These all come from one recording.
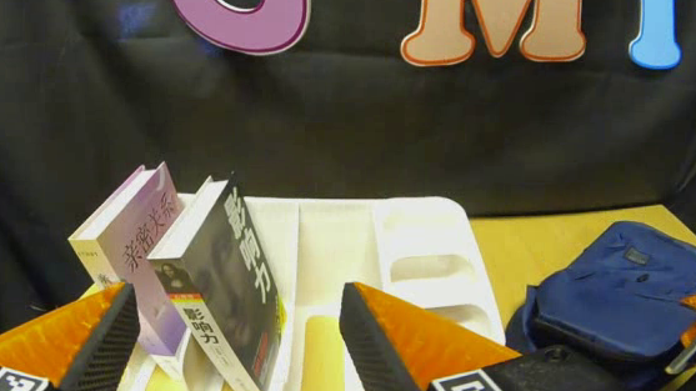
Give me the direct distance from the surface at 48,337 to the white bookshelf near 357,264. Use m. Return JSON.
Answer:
{"estimate_m": 0.398}
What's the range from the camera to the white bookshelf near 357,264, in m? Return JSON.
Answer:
{"estimate_m": 0.471}
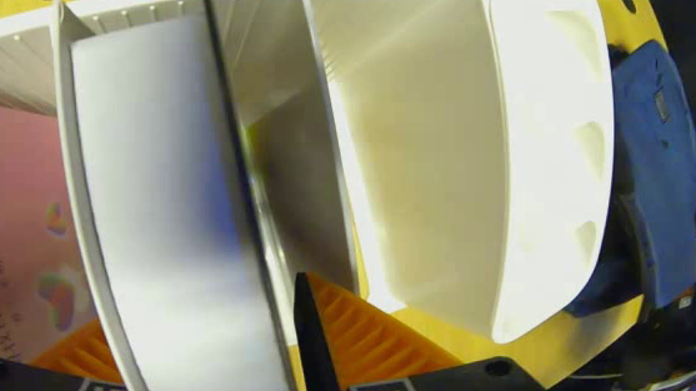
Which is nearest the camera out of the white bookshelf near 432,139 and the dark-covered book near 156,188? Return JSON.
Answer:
{"estimate": "dark-covered book"}
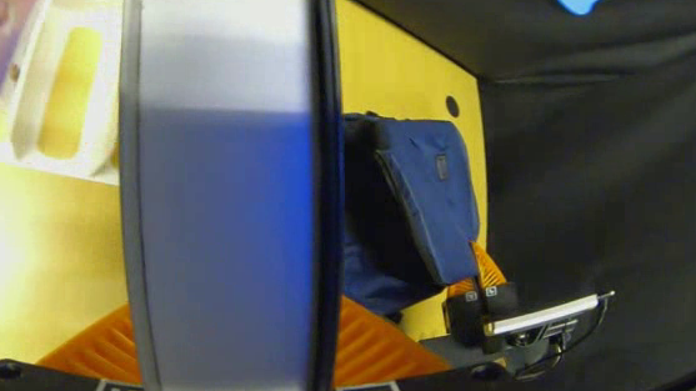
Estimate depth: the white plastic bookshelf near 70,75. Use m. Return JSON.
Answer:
{"estimate_m": 0.317}
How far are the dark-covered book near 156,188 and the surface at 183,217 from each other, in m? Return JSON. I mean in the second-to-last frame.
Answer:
{"estimate_m": 0.009}
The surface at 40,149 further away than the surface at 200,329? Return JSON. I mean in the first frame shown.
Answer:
{"estimate": true}
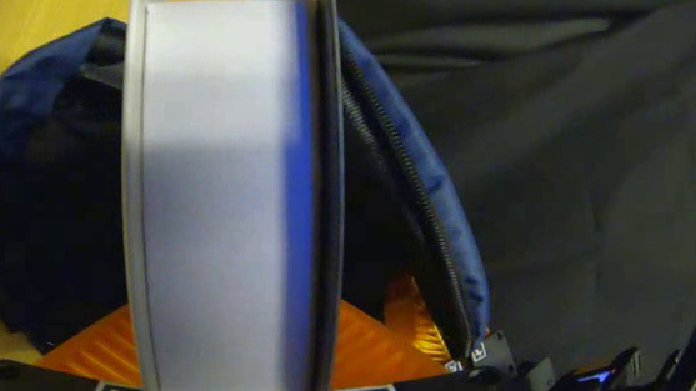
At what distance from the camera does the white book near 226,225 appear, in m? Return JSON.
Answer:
{"estimate_m": 0.072}
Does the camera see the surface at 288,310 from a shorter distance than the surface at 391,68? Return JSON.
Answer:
{"estimate": true}
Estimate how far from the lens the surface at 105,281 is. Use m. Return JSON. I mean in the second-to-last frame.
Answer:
{"estimate_m": 0.331}
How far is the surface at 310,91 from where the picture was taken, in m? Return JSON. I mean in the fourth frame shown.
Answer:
{"estimate_m": 0.074}
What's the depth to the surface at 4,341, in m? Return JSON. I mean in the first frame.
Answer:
{"estimate_m": 0.077}
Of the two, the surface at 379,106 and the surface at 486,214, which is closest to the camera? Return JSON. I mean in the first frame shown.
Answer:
{"estimate": "surface at 379,106"}
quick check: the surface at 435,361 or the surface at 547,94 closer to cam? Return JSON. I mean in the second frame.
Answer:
{"estimate": "surface at 435,361"}
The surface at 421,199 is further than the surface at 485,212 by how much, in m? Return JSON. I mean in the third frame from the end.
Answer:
{"estimate_m": 0.058}
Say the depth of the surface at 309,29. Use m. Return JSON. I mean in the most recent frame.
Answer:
{"estimate_m": 0.073}
